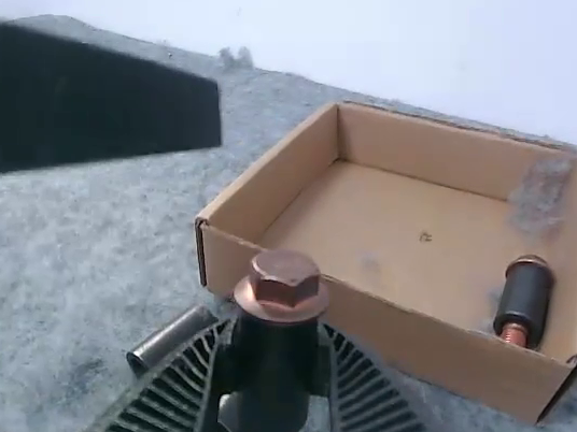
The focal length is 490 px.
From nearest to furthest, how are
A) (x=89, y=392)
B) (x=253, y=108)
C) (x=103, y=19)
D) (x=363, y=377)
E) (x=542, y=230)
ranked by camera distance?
(x=363, y=377)
(x=89, y=392)
(x=542, y=230)
(x=253, y=108)
(x=103, y=19)

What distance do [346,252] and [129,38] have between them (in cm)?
44.6

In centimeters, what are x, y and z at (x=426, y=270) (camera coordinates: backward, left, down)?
(-25.7, -7.3, 2.9)

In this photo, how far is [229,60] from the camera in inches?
20.79

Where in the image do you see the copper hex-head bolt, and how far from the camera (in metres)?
(279, 283), 0.101 metres

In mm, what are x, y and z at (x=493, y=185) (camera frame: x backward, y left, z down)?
(-305, -128, -19)

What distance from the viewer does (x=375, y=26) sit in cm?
43.2

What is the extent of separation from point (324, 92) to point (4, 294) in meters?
0.325

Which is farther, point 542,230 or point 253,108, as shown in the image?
point 253,108

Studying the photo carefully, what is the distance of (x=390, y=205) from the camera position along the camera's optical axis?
0.306 metres

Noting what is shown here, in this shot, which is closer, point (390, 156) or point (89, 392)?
point (89, 392)

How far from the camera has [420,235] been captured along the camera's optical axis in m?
0.282

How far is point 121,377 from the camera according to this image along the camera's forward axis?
197 millimetres

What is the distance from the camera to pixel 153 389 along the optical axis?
0.302 feet

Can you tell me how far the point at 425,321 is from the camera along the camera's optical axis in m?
0.181

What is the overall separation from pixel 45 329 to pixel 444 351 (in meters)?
0.169

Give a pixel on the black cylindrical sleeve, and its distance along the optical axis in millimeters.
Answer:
[270,376], 108 millimeters

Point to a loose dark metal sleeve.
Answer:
(170, 339)

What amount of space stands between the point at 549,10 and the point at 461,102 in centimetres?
9.5

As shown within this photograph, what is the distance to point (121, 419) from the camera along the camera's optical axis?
0.084m
